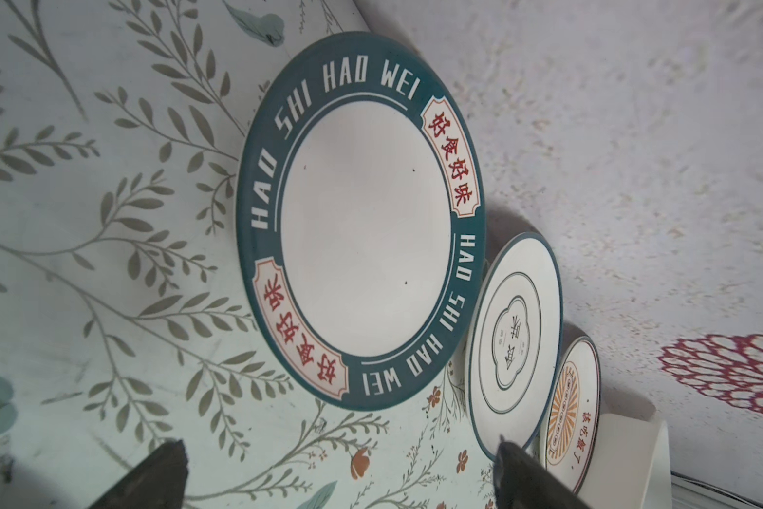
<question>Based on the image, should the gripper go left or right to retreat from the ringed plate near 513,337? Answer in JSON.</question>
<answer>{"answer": "left"}</answer>
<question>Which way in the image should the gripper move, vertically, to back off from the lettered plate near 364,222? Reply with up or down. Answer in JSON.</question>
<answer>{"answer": "down"}</answer>
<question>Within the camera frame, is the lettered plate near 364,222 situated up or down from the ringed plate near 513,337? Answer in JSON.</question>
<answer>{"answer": "up"}</answer>
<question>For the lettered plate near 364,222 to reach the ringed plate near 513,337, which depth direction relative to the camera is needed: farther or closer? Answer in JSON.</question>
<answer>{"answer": "farther"}</answer>
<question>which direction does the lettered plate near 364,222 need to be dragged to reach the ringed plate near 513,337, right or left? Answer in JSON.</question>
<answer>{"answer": "right"}</answer>
